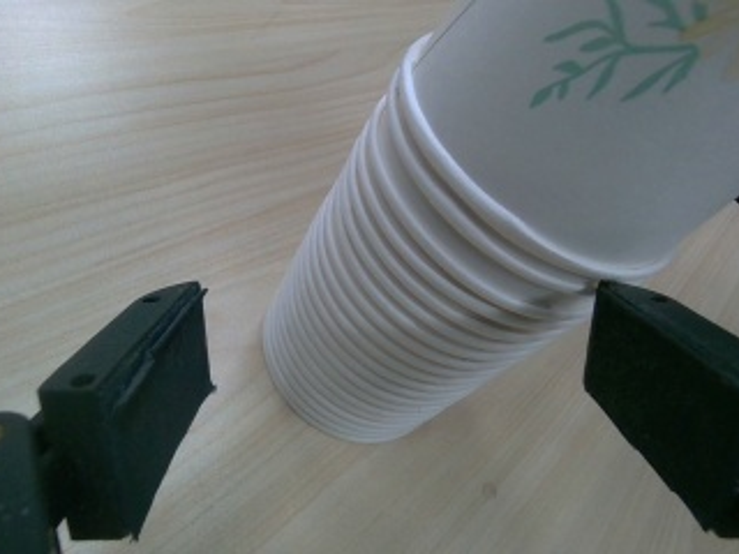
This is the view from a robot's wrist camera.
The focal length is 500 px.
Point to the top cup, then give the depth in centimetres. (599, 148), 9 centimetres
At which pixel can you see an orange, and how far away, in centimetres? I can't find the orange in this picture.
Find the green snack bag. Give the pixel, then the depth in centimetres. I'd need a view that shows the green snack bag, and this one doesn't.
